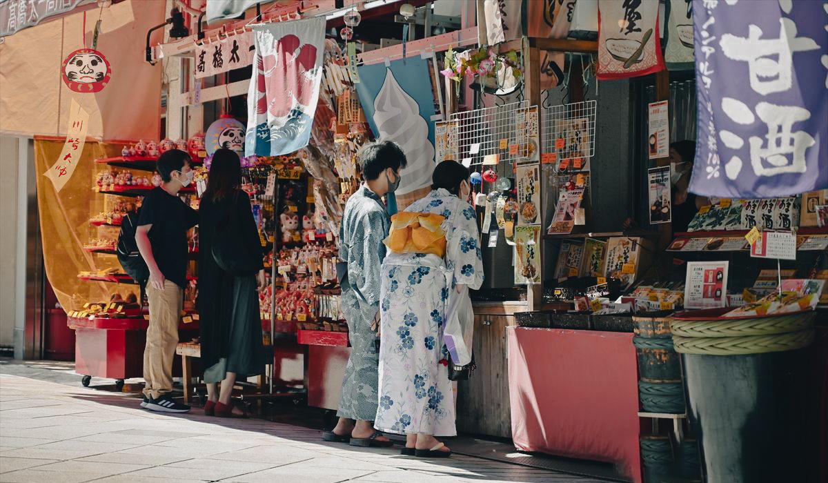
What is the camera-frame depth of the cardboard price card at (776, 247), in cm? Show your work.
Opposite edges: (750, 245), (797, 247)
True size across the view ≈ 25.5 cm
Size in the image = sqrt((797 - 750)^2 + (247 - 245)^2) = 47 px
Focal length ≈ 1030 px
Depth = focal length * true size / size in the image = 1030 * 25.5 / 47 = 558.8 cm
